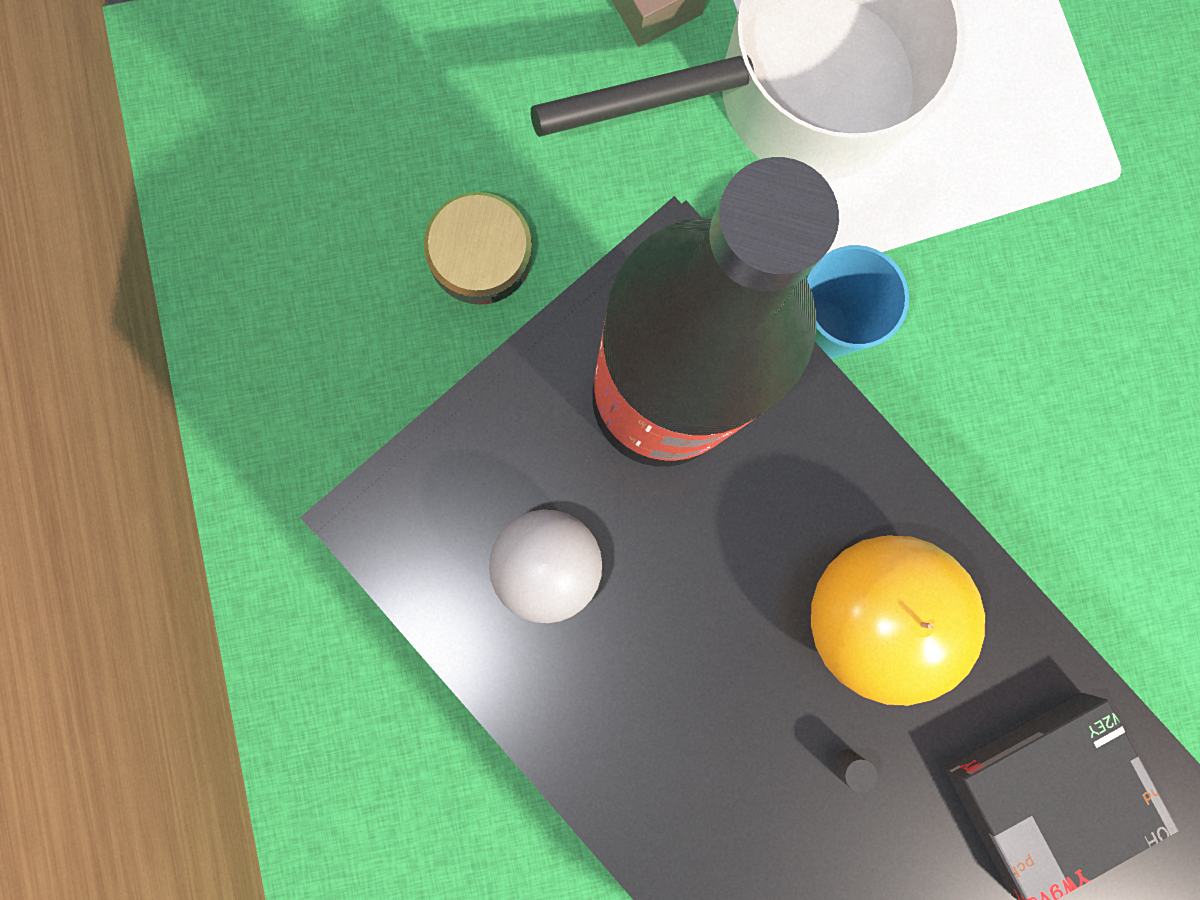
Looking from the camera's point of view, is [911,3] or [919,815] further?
[911,3]

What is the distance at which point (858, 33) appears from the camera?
0.863 meters

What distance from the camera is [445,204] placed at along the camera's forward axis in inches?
31.71

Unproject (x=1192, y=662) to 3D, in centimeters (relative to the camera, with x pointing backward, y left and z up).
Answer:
(-82.5, -48.0, -17.2)

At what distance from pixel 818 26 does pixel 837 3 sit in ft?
0.088

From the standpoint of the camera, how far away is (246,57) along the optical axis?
846mm

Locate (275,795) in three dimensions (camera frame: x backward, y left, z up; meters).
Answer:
(-0.789, 0.251, -0.268)

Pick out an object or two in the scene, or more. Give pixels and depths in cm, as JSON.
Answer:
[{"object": "box", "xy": [1061, 799], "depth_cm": 51.1}, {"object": "ball", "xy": [545, 566], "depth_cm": 48.4}]

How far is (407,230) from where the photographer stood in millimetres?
836

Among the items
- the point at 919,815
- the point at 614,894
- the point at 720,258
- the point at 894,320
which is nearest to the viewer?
the point at 720,258

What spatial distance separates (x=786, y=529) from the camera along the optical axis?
0.547 m

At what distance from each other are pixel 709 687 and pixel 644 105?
0.431 m

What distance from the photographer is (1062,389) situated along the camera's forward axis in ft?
2.766

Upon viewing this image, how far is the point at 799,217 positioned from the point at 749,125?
60.6cm

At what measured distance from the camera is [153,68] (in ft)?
2.762

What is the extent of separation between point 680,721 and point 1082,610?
1.490ft

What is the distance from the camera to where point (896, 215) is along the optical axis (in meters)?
0.852

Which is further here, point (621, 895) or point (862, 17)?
point (862, 17)
